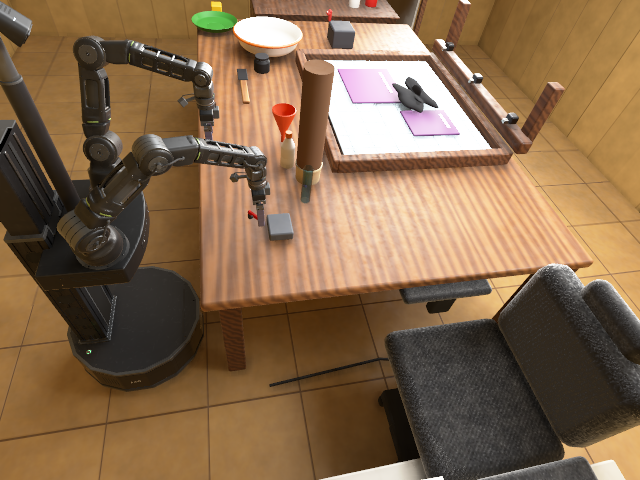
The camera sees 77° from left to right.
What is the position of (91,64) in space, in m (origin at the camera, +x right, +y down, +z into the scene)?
(-0.717, -0.551, 1.252)

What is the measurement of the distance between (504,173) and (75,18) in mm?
4321

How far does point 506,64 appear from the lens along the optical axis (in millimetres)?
4585

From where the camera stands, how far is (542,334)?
1.473m

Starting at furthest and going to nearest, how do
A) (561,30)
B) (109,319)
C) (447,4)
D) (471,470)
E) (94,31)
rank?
1. (447,4)
2. (94,31)
3. (561,30)
4. (109,319)
5. (471,470)

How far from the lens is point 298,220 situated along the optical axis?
5.714ft

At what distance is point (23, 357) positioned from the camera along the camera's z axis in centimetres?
197.2

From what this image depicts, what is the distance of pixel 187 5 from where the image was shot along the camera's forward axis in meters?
4.094

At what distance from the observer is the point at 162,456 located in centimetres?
176.0

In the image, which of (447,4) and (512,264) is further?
(447,4)

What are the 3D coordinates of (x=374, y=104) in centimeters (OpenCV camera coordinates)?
(32.0, -79.6, 234.4)

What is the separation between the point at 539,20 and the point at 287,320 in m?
4.045

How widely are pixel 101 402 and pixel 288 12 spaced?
2.929 m

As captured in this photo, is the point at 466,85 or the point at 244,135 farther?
the point at 466,85

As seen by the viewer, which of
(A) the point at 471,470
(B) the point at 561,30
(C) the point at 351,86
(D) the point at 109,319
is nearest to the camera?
(A) the point at 471,470

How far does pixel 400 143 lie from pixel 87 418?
2.019 metres

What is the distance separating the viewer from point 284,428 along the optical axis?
1.888 metres

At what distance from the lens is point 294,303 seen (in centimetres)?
233.6

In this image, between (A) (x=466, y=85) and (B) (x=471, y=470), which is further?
(A) (x=466, y=85)

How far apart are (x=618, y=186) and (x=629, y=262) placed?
87.6 centimetres

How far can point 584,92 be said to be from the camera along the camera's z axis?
362.7 cm

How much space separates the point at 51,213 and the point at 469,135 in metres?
2.023

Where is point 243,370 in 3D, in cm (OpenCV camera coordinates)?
(-39.3, 67.0, 204.7)
